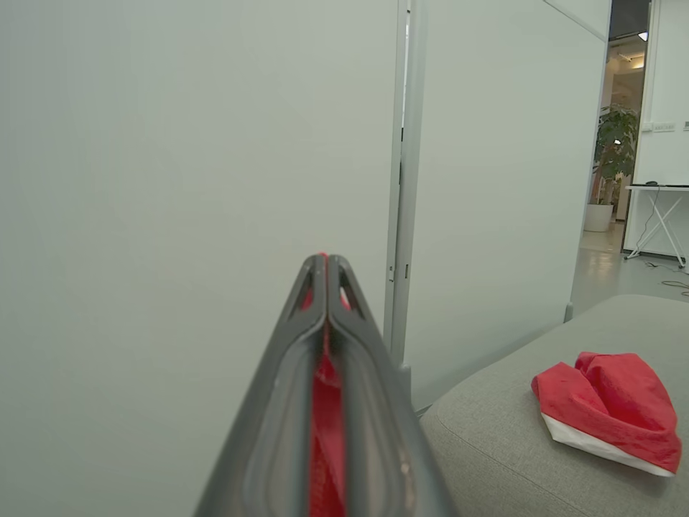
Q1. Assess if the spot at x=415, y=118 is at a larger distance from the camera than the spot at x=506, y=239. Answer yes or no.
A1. No.

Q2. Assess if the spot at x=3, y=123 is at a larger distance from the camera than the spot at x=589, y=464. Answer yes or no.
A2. No.

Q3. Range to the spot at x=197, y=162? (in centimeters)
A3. 50.4 centimetres.

